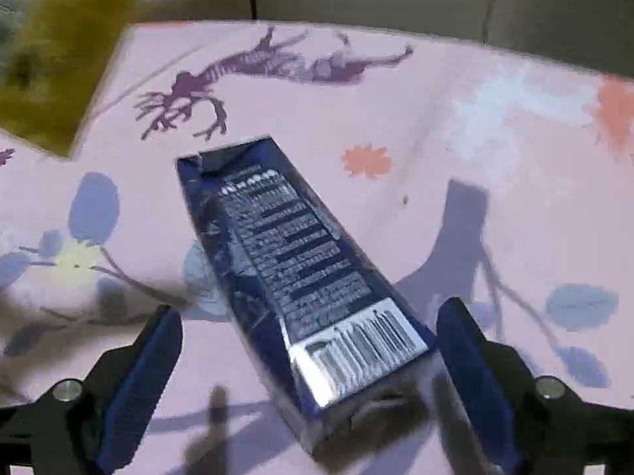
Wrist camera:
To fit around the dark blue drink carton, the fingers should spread 4.3 cm.
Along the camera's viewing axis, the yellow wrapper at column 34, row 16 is 9.3 cm out.
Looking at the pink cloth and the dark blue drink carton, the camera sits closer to the dark blue drink carton.
